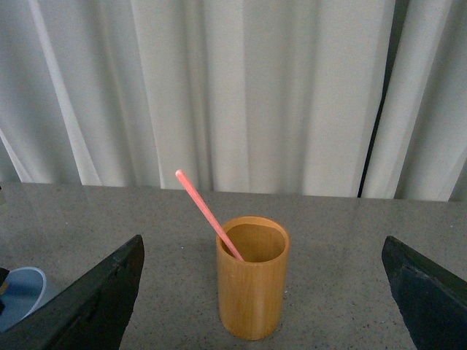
In the picture from the camera on the wrist, what's the up/down difference between the cup seen at (252, 284) and the gripper's direction line, in cm? Number only. Count up as positive.
-17.6
how far till the fingertips are even with the cup seen at (252, 284)
Answer in cm. Number only.
13.1
